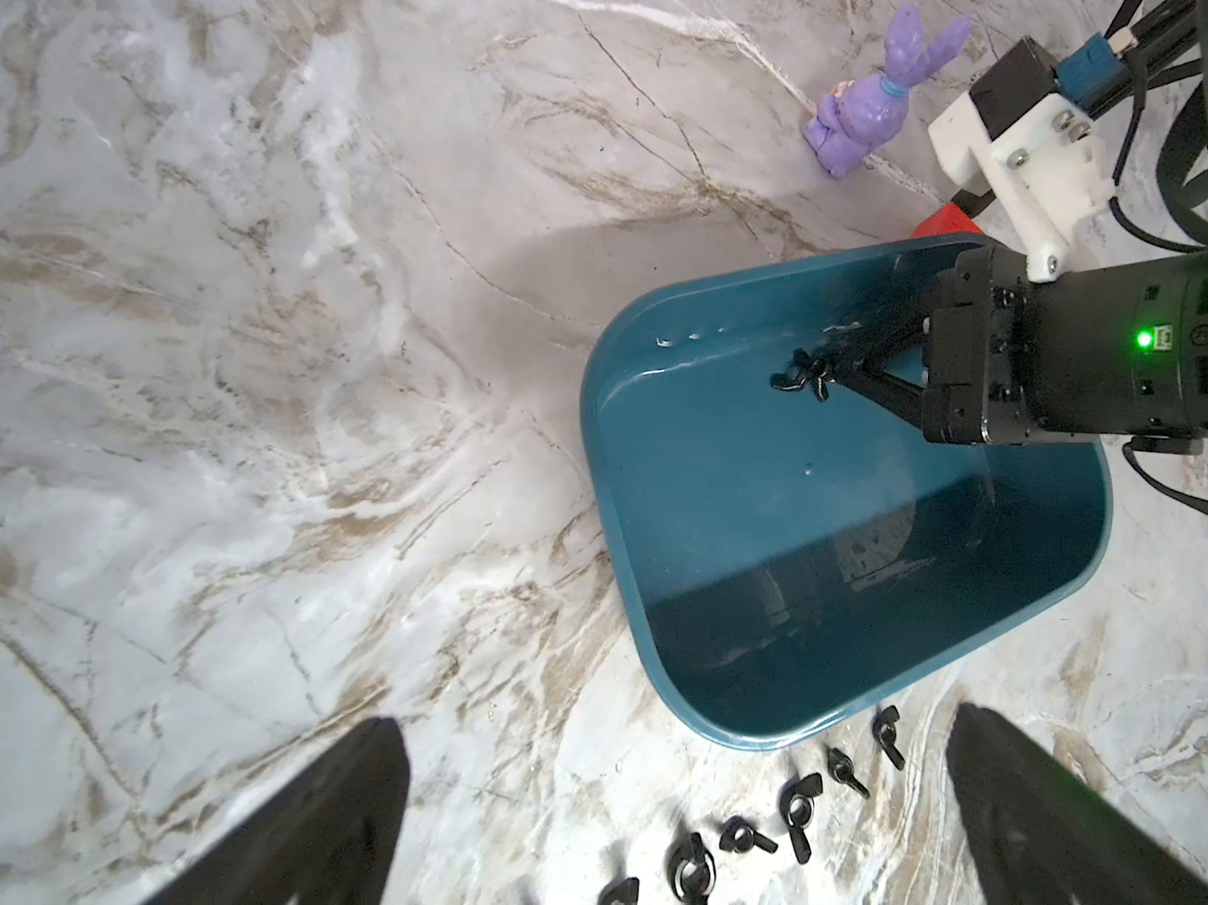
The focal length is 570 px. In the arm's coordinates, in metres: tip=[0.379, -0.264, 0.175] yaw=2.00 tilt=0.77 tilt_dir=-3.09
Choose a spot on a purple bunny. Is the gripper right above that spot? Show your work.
Purple bunny: pixel (859, 118)
Spot straight below the gripper: (553, 635)
Gap right in the image ≈ 0.136 m
Gap up in the image ≈ 0.235 m
Image right, in the arm's axes = (cos(yaw), sin(yaw)) = (cos(2.00), sin(2.00)) = (-0.416, 0.909)
Image up, in the arm's axes = (-sin(yaw), cos(yaw)) = (-0.909, -0.416)
Move = gap right × image right + gap up × image up = 0.136 × (-0.416, 0.909) + 0.235 × (-0.909, -0.416) = (-0.270, 0.026) m
Goal = tip + move = (0.379, -0.264) + (-0.270, 0.026) = (0.109, -0.238) m
Distance to move = √((-0.270)² + 0.026²) = 0.271 m
Lined up (within 0.02 m)? 0.271 ≥ 0.02, so no
